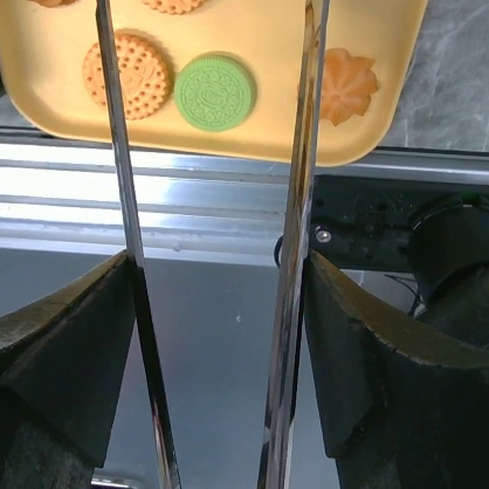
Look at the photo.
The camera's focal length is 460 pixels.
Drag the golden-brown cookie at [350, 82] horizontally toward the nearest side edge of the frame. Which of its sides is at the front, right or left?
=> right
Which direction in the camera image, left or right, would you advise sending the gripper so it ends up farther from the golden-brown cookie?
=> left
